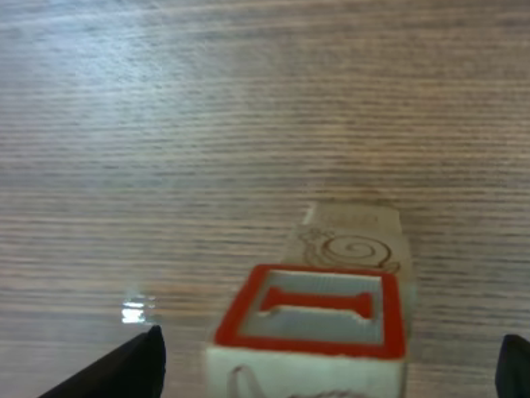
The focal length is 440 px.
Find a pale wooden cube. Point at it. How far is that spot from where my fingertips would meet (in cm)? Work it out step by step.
Where the fingertips would meet: pixel (329, 355), depth ≈ 9.5 cm
Pale wooden cube: pixel (305, 352), depth ≈ 6.8 cm
Ahead = object depth - fingertip depth = 6.8 - 9.5 = -2.7 cm
Right of the fingertips ≈ -0.4 cm
Down from the fingertips ≈ -1.0 cm
Total distance = √(ahead² + right² + down²) = √((-2.7)² + (-0.4)² + (-1.0)²) = 2.9 cm
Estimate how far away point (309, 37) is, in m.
0.140
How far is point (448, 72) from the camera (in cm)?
13.9
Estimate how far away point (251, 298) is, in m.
0.082
